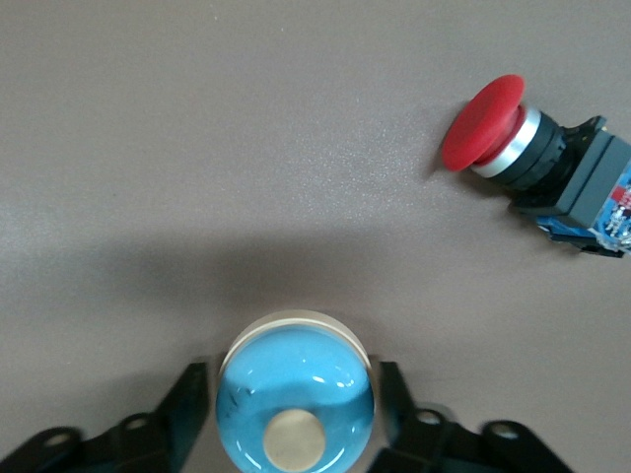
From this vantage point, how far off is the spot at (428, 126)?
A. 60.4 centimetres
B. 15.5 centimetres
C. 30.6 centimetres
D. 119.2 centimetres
B
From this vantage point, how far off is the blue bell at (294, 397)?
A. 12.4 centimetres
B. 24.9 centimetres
A
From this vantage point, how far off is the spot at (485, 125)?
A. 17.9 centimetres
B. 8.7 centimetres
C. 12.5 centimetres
C
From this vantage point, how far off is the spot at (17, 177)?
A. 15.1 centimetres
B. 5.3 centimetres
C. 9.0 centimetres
A
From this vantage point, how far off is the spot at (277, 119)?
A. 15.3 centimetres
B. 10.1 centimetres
A
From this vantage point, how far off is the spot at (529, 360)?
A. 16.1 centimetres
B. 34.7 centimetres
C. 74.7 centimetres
A
